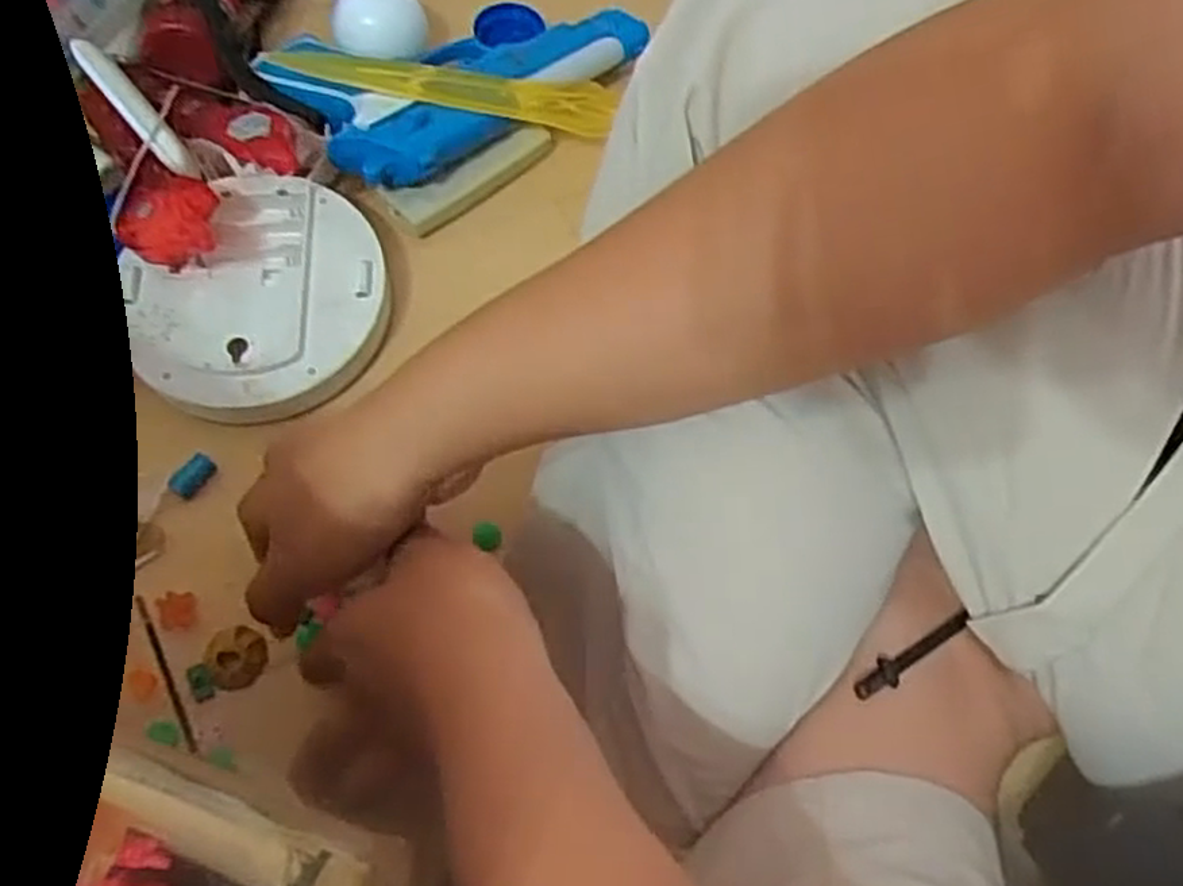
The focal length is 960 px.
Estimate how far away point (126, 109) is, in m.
0.484
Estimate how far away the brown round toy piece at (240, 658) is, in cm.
43.4
